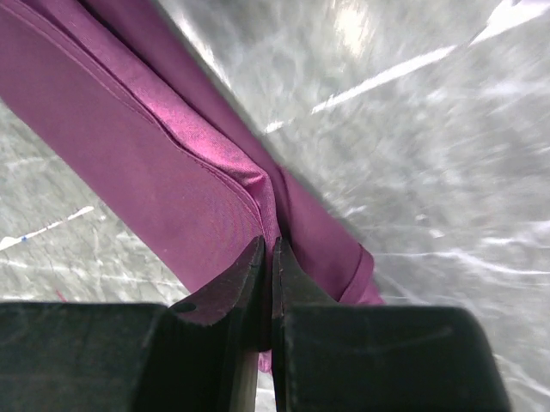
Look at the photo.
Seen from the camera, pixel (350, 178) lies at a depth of 16.5 cm.
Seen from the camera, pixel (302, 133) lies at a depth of 16.3 cm.
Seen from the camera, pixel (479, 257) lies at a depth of 16.5 cm.
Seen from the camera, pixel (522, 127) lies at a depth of 14.4 cm.
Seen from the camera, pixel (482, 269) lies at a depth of 16.7 cm.
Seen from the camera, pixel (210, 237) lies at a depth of 17.7 cm.
